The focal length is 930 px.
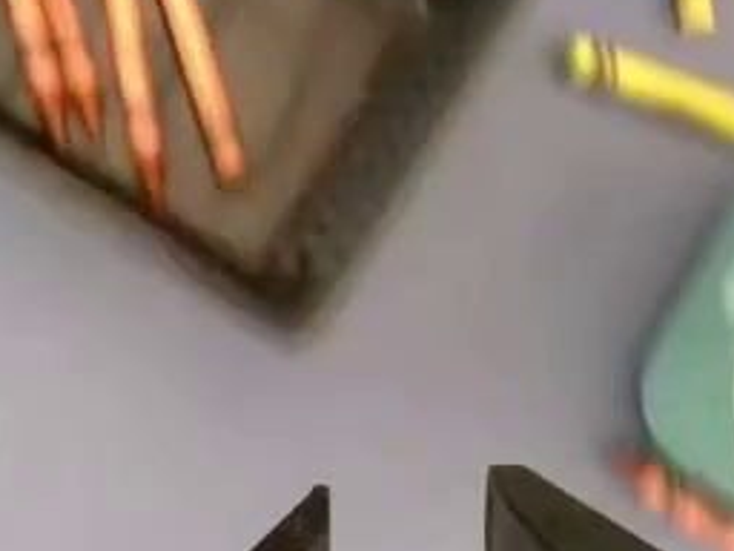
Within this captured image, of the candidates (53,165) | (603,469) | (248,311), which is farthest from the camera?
(603,469)

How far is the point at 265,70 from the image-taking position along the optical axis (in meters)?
0.229

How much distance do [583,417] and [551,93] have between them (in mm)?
84

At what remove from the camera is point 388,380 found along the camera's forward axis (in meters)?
0.232

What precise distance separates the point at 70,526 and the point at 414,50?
0.141 meters

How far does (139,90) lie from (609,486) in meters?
0.153

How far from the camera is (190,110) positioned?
8.72 inches

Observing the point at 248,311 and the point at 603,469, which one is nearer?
the point at 248,311

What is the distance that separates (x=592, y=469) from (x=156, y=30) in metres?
0.154

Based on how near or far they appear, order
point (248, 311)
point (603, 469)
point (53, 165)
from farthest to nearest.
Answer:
point (603, 469)
point (53, 165)
point (248, 311)

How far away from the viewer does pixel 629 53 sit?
9.99 inches

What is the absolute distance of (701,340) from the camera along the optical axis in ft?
0.690

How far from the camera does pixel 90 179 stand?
214 millimetres

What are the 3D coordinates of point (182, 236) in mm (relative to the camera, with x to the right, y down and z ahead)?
(-44, -9, 217)

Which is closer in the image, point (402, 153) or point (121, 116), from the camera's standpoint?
point (402, 153)

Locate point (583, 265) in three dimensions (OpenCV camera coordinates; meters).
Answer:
(0.055, -0.002, 0.246)

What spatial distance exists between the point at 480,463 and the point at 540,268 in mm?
52

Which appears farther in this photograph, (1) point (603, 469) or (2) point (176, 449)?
(1) point (603, 469)

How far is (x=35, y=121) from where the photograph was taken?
21.4 cm

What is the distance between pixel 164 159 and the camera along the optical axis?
0.220 meters

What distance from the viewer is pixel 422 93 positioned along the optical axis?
0.654ft

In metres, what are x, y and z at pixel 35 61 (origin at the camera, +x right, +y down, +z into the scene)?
(-0.075, -0.048, 0.209)

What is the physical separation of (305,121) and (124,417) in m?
0.084
